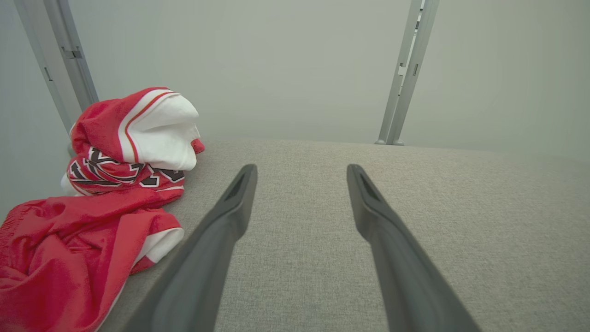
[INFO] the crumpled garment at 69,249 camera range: 18.8 cm.
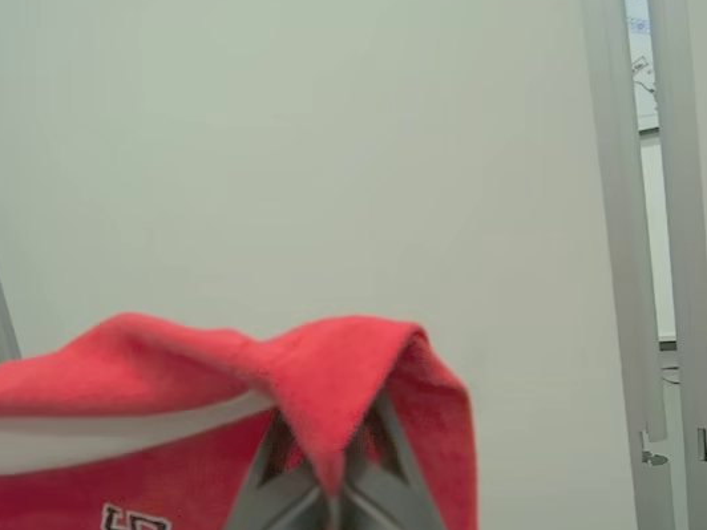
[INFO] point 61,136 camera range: 97.6 cm.
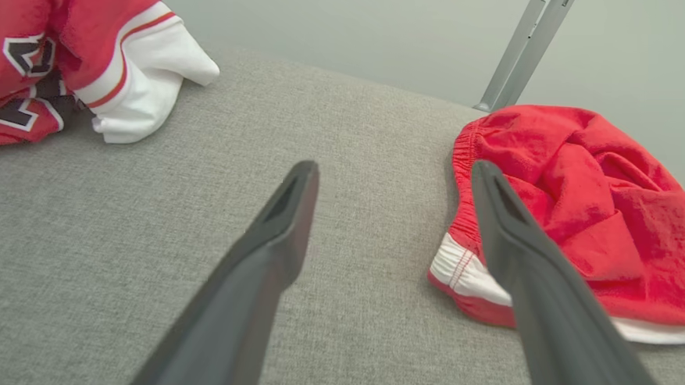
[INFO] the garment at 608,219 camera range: 21.6 cm.
